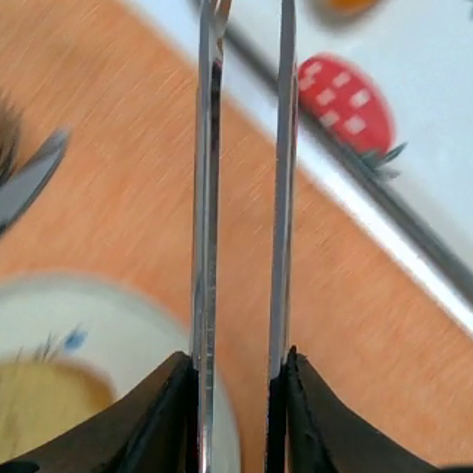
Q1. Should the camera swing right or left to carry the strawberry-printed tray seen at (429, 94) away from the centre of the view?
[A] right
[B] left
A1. [B]

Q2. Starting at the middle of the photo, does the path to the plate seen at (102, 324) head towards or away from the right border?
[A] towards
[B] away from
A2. [B]

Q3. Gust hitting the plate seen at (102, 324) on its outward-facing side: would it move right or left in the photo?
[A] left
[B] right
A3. [B]

